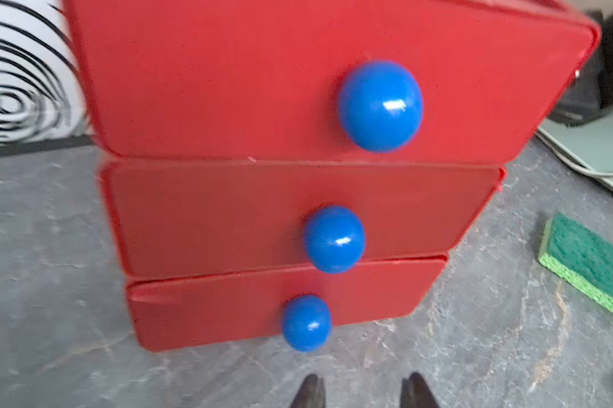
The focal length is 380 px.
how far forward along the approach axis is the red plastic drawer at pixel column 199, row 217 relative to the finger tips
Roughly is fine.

8 cm.

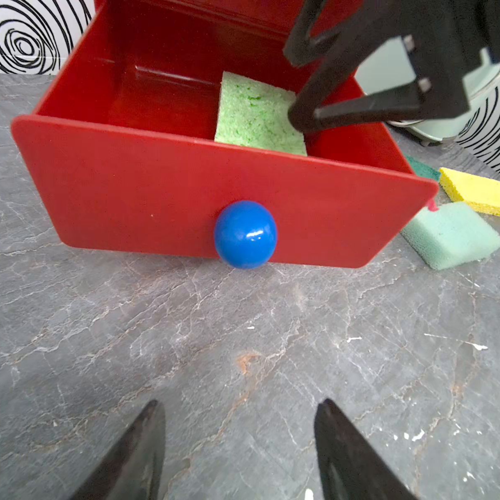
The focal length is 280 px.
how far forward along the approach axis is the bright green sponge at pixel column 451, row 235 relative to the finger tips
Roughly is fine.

24 cm.

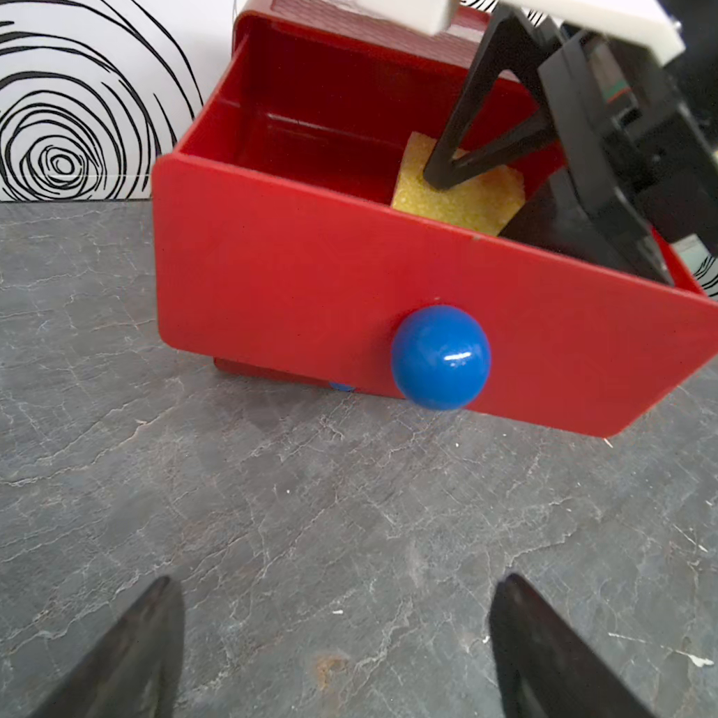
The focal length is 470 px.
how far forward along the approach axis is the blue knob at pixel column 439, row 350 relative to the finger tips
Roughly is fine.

6 cm.

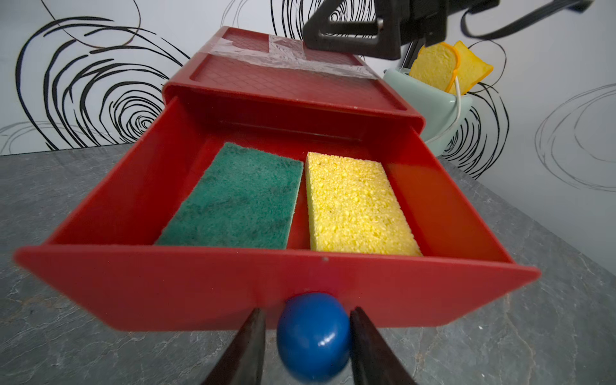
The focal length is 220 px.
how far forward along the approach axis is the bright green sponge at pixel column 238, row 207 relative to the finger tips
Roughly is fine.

6 cm.

